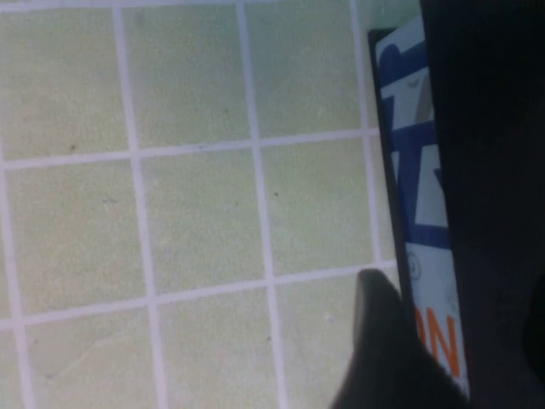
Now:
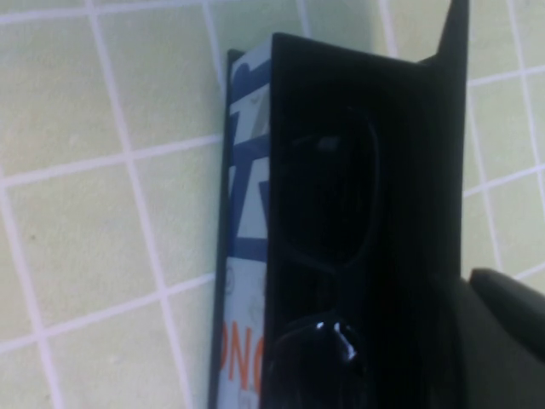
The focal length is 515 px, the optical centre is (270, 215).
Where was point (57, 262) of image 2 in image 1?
[293, 218]
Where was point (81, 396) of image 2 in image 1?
[296, 345]
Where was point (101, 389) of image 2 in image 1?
[314, 343]
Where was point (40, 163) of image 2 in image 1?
[293, 124]
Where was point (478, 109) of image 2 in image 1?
out of view
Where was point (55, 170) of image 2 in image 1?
[304, 133]
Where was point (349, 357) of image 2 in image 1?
out of view
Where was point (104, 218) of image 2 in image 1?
[338, 183]
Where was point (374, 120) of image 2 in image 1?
out of view
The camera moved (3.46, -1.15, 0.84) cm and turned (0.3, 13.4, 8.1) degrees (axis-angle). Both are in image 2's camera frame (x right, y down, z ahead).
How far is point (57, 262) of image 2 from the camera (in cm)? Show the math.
In image 1: (293, 218)
Lens distortion: small
Corrected for the turn = (293, 218) rotated by (-0.3, -13.4, -8.1) degrees = (172, 226)
Disparity in x = 172 − 57 = 115 px
Pixels from centre = 172 − 270 = -98 px
Depth = (focal length × move right − pixels from centre × move ahead) ÷ disparity = (515 × 3.46 − (-98) × 0.84) ÷ 115 = (1781.9 − (-82.32)) ÷ 115 = 1864.22 ÷ 115 = 16.2 cm
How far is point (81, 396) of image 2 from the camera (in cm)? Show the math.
In image 1: (296, 345)
Lens distortion: small
Corrected for the turn = (296, 345) rotated by (-0.3, -13.4, -8.1) degrees = (194, 353)
Disparity in x = 194 − 81 = 113 px
Pixels from centre = 194 − 270 = -76 px
Depth = (focal length × move right − pixels from centre × move ahead) ÷ disparity = (515 × 3.46 − (-76) × 0.84) ÷ 113 = (1781.9 − (-63.84)) ÷ 113 = 1845.74 ÷ 113 = 16.3 cm
